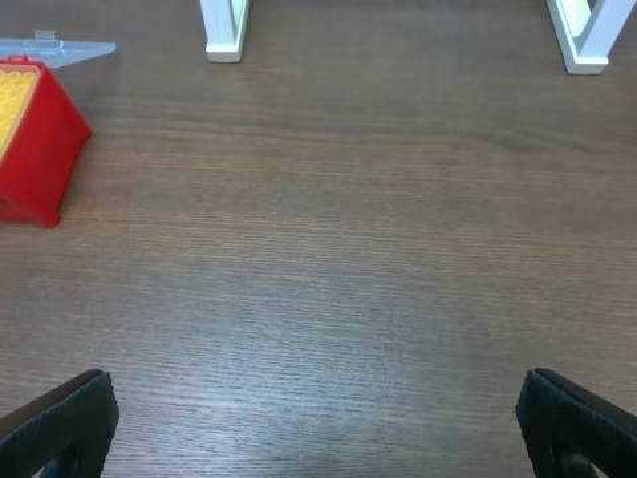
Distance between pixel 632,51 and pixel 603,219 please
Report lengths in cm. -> About 16.7 centimeters
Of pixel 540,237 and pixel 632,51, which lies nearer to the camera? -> Pixel 540,237
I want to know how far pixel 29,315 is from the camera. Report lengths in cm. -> About 25.8 centimeters
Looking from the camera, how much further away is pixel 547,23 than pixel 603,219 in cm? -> About 8.0 centimeters
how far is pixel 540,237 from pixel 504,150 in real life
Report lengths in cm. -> About 6.9 centimeters
